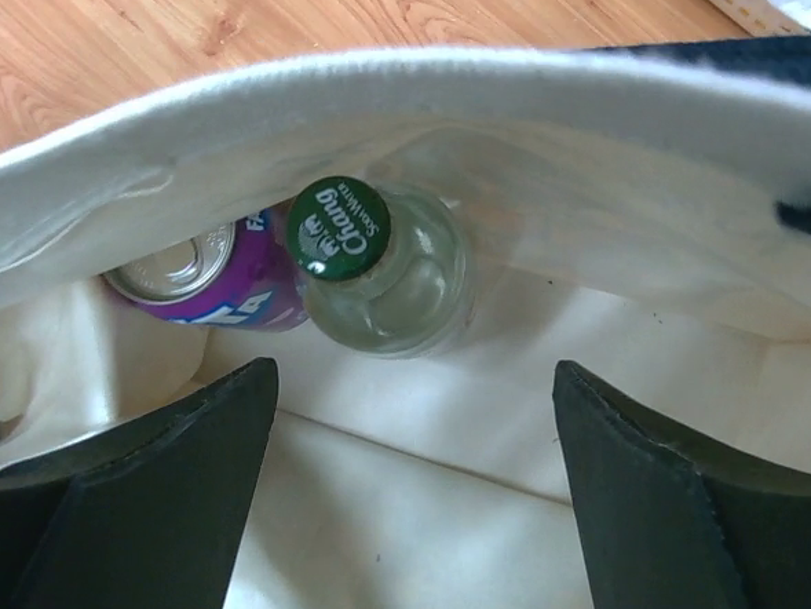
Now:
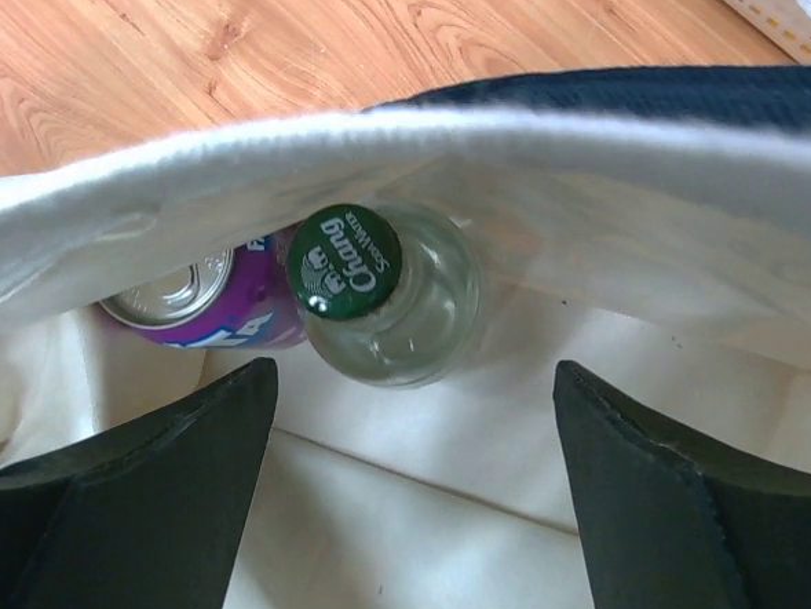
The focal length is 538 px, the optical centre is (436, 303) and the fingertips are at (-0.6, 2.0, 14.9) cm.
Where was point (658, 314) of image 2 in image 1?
[640, 291]
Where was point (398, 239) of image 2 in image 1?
[387, 208]
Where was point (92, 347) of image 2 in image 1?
[103, 322]
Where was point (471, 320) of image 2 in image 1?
[459, 292]
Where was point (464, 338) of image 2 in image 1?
[452, 309]
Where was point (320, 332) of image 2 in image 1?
[316, 304]
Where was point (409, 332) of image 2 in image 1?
[401, 303]
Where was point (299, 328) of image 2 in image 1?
[297, 308]
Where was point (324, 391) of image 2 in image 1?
[322, 372]
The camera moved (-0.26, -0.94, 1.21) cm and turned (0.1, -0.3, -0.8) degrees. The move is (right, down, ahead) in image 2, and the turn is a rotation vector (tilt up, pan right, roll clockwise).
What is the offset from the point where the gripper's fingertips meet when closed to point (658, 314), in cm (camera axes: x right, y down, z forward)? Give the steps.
In image 1: (640, 291)
Lens distortion: small
With the camera's turn undone = (640, 291) rotated by (-0.1, 0.3, 0.8) degrees = (643, 295)
Shift in y = 295 - 314 = -19 px
Pixels from centre = 295 - 303 = -8 px
Depth = (focal length * move down - pixels from centre * move ahead) / shift = (538 * (-0.94) - (-8) * 1.21) / (-19) = (-505.72 - (-9.68)) / (-19) = -496.04 / (-19) = 26.1 cm
Right of the camera = (x - centre x) * depth / focal length = (658 - 436) * 26.1 / 538 = 10.8 cm
Down from the camera = (y - centre y) * depth / focal length = (314 - 303) * 26.1 / 538 = 0.5 cm
From the fingertips = (right, down, depth) - fingertips = (10.8, 0.5, 26.1) - (-0.6, 2.0, 14.9) = (11.4, -1.5, 11.2) cm
Is that point where the fingertips would close? no
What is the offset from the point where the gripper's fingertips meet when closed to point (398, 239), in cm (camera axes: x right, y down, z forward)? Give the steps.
In image 1: (387, 208)
Lens distortion: small
With the camera's turn undone = (387, 208) rotated by (-0.1, 0.3, 0.8) degrees = (391, 208)
Shift in y = 208 - 239 = -31 px
Pixels from centre = 208 - 303 = -95 px
Depth = (focal length * move down - pixels from centre * move ahead) / shift = (538 * (-0.94) - (-95) * 1.21) / (-31) = (-505.72 - (-114.95)) / (-31) = -390.77 / (-31) = 12.6 cm
Right of the camera = (x - centre x) * depth / focal length = (398 - 436) * 12.6 / 538 = -0.9 cm
Down from the camera = (y - centre y) * depth / focal length = (239 - 303) * 12.6 / 538 = -1.5 cm
From the fingertips = (right, down, depth) - fingertips = (-0.9, -1.5, 12.6) - (-0.6, 2.0, 14.9) = (-0.3, -3.5, -2.3) cm
Is that point where the fingertips would close? no
